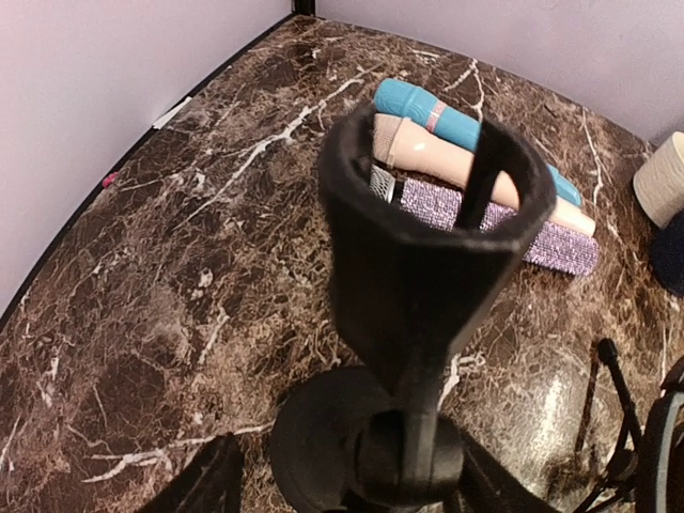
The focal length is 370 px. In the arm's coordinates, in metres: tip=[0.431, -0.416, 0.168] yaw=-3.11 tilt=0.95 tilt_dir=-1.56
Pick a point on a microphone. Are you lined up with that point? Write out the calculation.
Microphone: pixel (400, 98)
Where the gripper would land if lowered straight down: (341, 452)
Gap right in the picture: about 0.068 m
Gap up in the picture: about 0.305 m
Picture right, in the arm's axes = (cos(yaw), sin(yaw)) = (cos(-3.11), sin(-3.11)) = (-1.000, -0.032)
Picture up, in the arm's axes = (-sin(yaw), cos(yaw)) = (0.032, -1.000)
Move = gap right * picture right + gap up * picture up = 0.068 * (-1.000, -0.032) + 0.305 * (0.032, -1.000) = (-0.058, -0.307) m
Target = tip + move = (0.431, -0.416) + (-0.058, -0.307) = (0.373, -0.723) m
Distance to move = sqrt((-0.058)^2 + (-0.307)^2) = 0.312 m
Lined up (within 0.02 m)? 0.312 >= 0.02, so no
